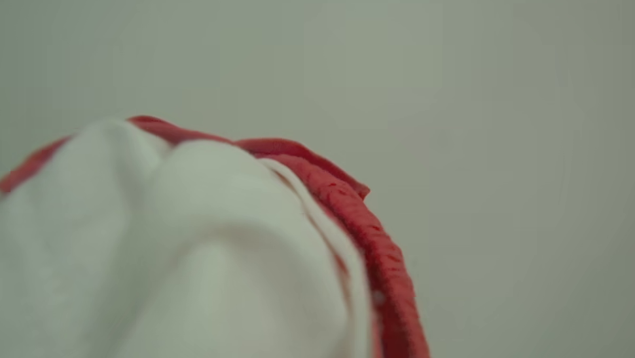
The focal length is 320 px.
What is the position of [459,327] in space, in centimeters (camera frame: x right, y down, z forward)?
(21.4, 22.4, 46.7)

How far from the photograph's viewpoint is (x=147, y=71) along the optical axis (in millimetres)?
401

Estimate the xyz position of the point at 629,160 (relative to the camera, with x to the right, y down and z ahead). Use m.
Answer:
(0.461, -0.028, 0.482)

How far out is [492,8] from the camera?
1.597 feet

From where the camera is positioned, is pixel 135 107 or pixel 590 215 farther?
pixel 590 215

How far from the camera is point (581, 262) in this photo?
487mm

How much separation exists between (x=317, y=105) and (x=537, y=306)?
45.4 centimetres

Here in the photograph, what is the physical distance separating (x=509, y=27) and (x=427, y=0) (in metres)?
0.136

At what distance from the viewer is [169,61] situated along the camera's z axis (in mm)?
406

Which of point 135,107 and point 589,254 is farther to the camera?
point 589,254

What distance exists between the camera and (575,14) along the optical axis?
1.691ft

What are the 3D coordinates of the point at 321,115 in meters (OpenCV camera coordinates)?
(0.002, -0.087, 0.457)

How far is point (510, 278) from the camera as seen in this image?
477 millimetres

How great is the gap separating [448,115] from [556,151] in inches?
7.06

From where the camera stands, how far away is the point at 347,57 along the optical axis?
1.489 ft

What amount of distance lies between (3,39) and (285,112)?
0.339 m

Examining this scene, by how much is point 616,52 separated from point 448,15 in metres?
0.277

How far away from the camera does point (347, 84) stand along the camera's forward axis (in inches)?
18.08

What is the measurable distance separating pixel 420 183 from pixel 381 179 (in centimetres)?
6.5

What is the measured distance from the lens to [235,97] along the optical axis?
1.409 feet

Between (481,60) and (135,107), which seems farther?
(481,60)
